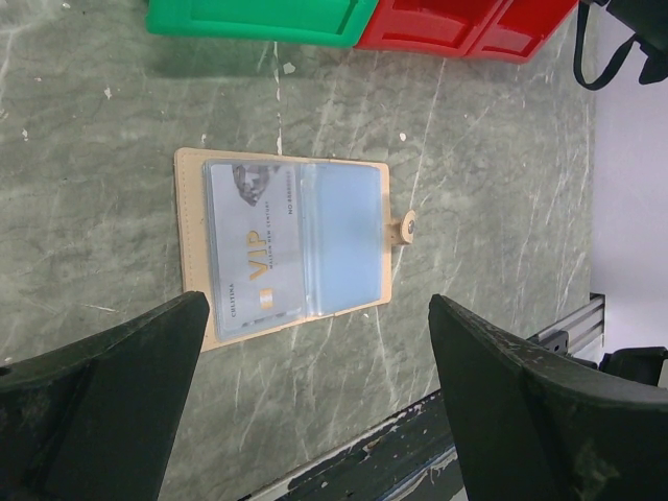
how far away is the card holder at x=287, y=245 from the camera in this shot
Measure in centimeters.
approximately 25.1 cm

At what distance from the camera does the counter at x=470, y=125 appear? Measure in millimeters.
approximately 385 mm

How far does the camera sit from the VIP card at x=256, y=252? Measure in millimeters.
approximately 236 mm

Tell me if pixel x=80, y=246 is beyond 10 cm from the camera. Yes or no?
yes

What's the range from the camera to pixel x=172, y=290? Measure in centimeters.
approximately 20.7 cm

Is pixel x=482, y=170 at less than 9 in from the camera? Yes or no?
no

